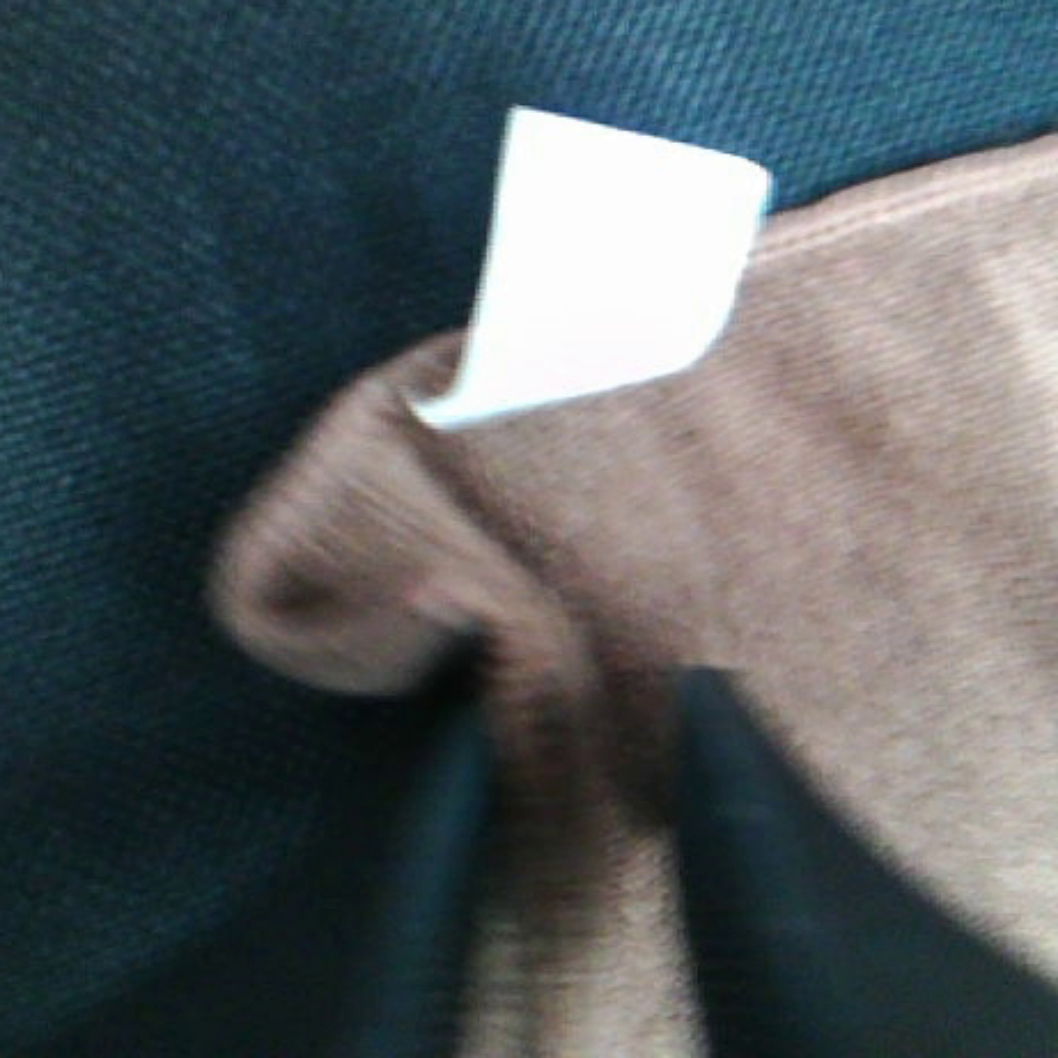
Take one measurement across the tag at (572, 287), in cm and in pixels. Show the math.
Physical size: about 2.7 cm
Endpoints: (482, 258), (720, 335)
Apparent size = sqrt((720 - 482)^2 + (335 - 258)^2) = 250 px
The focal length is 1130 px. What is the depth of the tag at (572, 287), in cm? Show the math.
Distance from the camera = focal length * physical size / apparent size = 1130 * 2.7 / 250 = 12.2 cm
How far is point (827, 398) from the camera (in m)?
0.125
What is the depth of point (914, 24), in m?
0.125
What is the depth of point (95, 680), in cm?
9.9
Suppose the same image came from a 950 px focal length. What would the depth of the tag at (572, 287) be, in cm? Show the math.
Distance from the camera = focal length * physical size / apparent size = 950 * 2.7 / 250 = 10.3 cm
